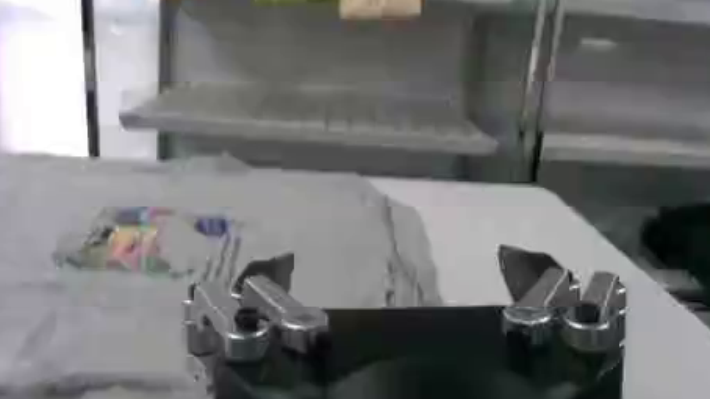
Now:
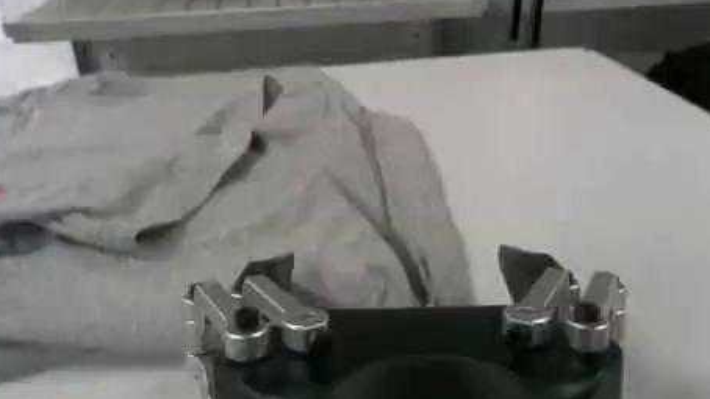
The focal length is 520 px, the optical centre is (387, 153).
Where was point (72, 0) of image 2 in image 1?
[170, 101]
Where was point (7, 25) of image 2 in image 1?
[122, 114]
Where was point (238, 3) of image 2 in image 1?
[297, 120]
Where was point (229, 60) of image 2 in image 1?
[280, 163]
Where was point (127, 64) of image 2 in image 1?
[197, 155]
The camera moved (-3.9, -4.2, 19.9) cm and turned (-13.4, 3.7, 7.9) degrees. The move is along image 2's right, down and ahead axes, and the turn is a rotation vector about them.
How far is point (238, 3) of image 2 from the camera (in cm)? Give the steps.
In image 1: (297, 120)
Lens distortion: small
Without the rotation = (297, 120) rotated by (13.4, -3.7, -7.9) degrees = (245, 9)
Disparity in x = 245 - 238 = 7 px, too small to triangulate
Depth ≈ 102.1 cm
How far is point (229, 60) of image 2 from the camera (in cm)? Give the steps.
In image 1: (280, 163)
Lens distortion: small
Without the rotation = (280, 163) rotated by (13.4, -3.7, -7.9) degrees = (236, 57)
Disparity in x = 236 - 229 = 7 px, too small to triangulate
Depth ≈ 135.0 cm
